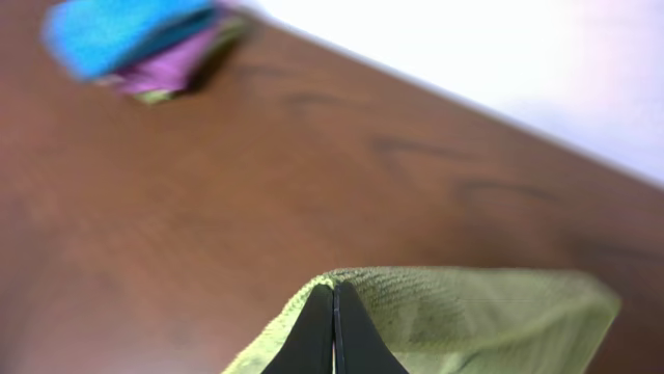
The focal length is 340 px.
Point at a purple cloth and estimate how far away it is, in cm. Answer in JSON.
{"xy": [160, 73], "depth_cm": 35.7}
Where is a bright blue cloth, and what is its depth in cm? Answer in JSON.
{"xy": [102, 32], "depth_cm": 33.6}
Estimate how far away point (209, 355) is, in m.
0.25
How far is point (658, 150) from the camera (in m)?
0.30
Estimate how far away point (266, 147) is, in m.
0.35
